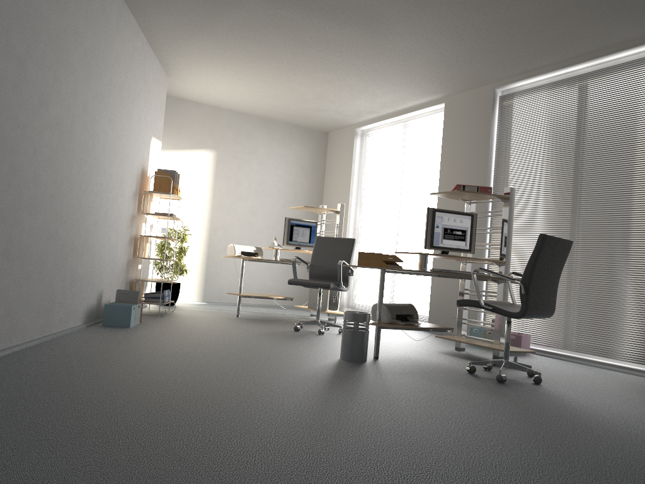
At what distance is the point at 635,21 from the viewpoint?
473 cm

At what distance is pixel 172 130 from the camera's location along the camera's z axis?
8142mm

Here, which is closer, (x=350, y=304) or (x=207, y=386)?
(x=207, y=386)

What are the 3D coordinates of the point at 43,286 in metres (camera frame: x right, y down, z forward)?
(-1.96, 0.31, 3.92)

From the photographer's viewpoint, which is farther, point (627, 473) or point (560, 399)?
point (560, 399)

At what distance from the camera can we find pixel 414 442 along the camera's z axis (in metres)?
2.32

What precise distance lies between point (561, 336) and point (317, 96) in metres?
4.31

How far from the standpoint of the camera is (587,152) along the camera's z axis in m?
5.46

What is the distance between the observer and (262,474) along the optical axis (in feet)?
5.99

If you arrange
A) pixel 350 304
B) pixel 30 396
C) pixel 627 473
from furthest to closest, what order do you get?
1. pixel 350 304
2. pixel 30 396
3. pixel 627 473

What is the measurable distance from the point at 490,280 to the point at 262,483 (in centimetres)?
331

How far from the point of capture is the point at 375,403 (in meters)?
2.96

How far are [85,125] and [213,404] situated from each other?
9.31 feet

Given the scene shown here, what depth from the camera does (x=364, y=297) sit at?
28.0 feet

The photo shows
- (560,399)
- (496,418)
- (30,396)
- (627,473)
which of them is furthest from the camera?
(560,399)

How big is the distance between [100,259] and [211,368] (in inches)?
87.8

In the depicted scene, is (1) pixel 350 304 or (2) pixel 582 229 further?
(1) pixel 350 304

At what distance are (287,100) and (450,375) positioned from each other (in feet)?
16.6

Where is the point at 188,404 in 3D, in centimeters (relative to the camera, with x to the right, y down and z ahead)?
(-63, 76, 261)

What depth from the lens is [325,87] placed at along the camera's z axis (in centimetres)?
717

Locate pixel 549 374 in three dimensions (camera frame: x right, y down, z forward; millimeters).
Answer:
(1808, 1051, 4447)

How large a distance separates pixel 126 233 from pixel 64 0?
2.66 metres

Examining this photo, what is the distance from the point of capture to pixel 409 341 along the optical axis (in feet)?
19.2
